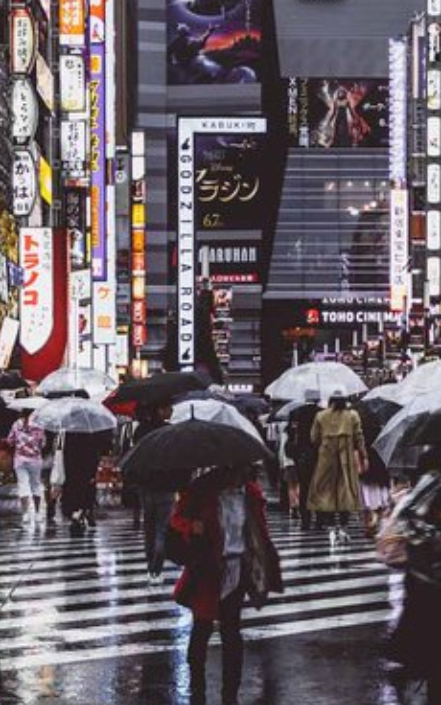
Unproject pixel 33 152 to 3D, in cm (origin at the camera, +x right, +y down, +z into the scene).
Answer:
(-591, -632, 6651)

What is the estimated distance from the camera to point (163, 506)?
13711mm

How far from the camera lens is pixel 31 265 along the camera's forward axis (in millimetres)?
64910

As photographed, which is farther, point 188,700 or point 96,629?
point 96,629

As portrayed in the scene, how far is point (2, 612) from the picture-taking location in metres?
17.2

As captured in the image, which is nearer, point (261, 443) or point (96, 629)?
point (261, 443)

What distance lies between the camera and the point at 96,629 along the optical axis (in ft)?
52.7

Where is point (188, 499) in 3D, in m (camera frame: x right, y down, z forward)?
(-0.17, 0.79, 11.19)

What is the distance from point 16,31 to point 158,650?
5200 cm

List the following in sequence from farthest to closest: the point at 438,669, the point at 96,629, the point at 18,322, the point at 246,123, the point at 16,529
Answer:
the point at 18,322
the point at 246,123
the point at 16,529
the point at 96,629
the point at 438,669

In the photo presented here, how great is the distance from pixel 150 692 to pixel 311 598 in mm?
5699

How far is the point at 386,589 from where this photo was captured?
62.6 feet

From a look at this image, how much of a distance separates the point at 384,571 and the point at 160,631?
5603 mm

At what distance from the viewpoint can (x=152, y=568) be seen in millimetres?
11797

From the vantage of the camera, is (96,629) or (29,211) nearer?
(96,629)

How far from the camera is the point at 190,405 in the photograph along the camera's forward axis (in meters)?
11.8

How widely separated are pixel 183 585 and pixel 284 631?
4.87m

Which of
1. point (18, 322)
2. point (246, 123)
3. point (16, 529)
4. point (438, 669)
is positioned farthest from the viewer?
point (18, 322)

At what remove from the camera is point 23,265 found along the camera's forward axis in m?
64.9

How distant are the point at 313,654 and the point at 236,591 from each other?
353 cm

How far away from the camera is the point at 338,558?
893 inches

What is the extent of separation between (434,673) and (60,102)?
7012 centimetres

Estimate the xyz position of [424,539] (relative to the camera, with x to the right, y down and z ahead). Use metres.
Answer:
(1.04, 0.95, 10.45)
